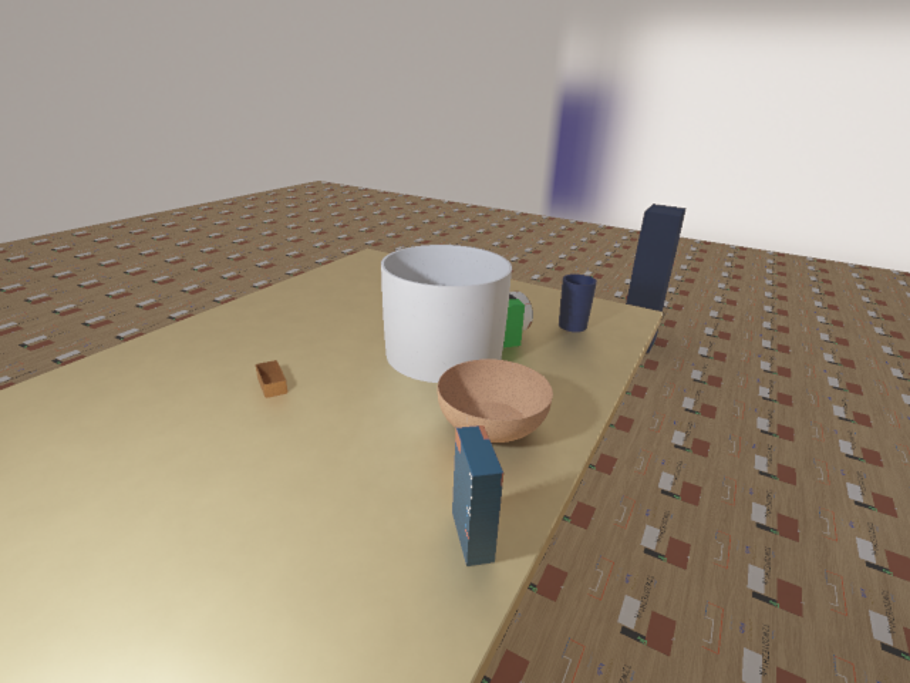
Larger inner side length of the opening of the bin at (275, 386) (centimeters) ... 7.3 centimeters
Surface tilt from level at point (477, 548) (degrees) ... 90 degrees
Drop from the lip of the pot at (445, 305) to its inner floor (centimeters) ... 17.8 centimeters
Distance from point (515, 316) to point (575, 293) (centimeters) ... 15.2 centimeters
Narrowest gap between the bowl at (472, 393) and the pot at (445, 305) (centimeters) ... 4.0 centimeters
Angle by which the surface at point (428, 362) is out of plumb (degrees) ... 3 degrees
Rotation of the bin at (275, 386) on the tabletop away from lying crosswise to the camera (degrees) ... 62 degrees
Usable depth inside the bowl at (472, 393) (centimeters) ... 6.1 centimeters
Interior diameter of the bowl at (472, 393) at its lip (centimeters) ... 16.9 centimeters
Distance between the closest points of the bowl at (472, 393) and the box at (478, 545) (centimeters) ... 9.9 centimeters
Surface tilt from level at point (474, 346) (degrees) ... 88 degrees
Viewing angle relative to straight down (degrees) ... 63 degrees
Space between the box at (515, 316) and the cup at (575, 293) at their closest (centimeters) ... 11.9 centimeters
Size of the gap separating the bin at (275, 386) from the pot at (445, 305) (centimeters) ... 18.7 centimeters
